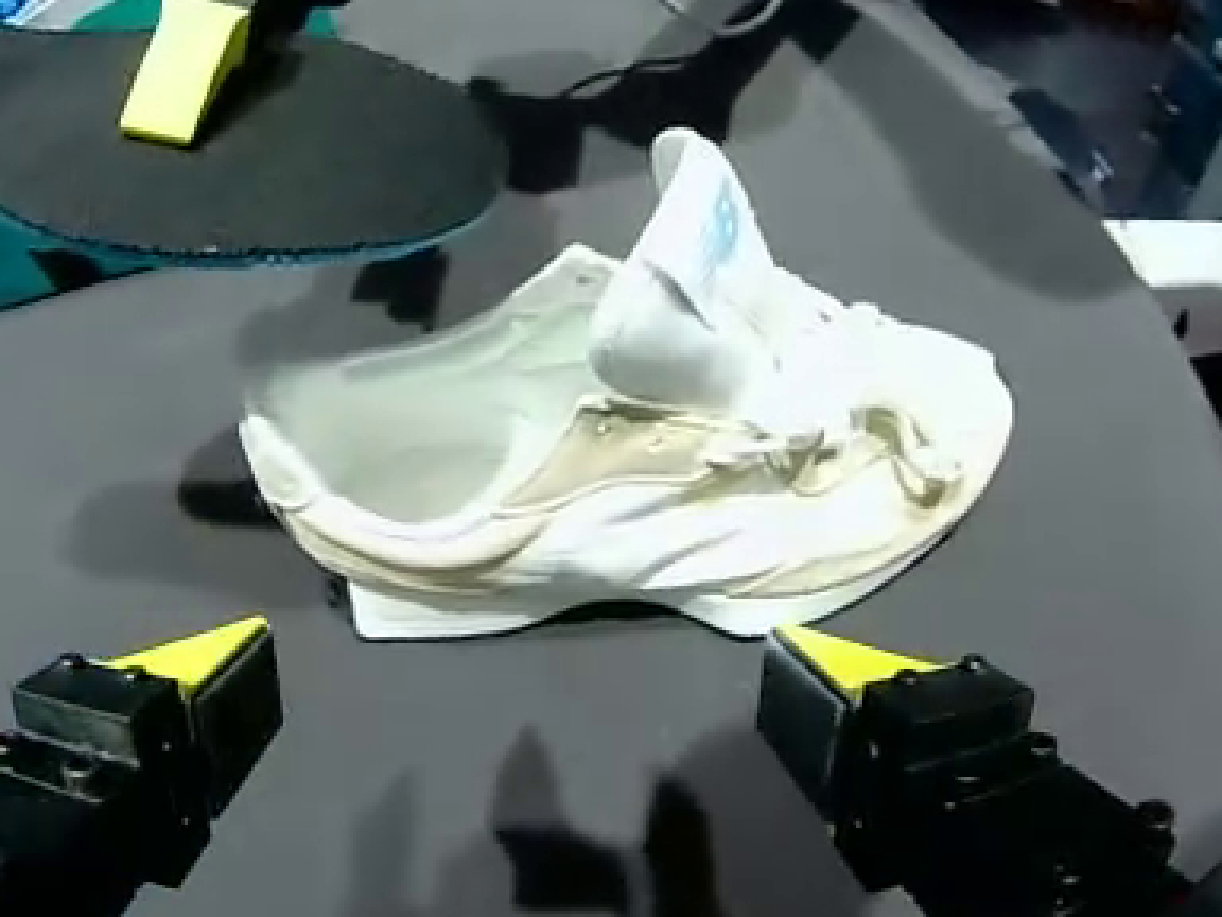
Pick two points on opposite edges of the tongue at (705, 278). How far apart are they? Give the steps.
Physical size ≈ 5.9 cm
Opposite edges: (662, 402), (739, 183)
Size in the image = sqrt((739 - 662)^2 + (402 - 183)^2) = 232 px
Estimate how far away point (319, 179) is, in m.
0.154
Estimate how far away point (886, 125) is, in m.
0.410
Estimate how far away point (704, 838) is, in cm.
19.8
